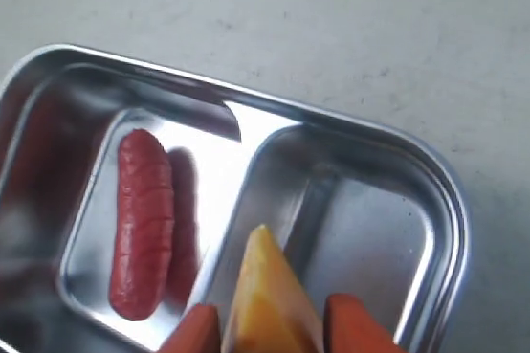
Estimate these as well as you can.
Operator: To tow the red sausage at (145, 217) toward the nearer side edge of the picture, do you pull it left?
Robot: Yes.
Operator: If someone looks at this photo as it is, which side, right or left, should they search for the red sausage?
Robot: Left.
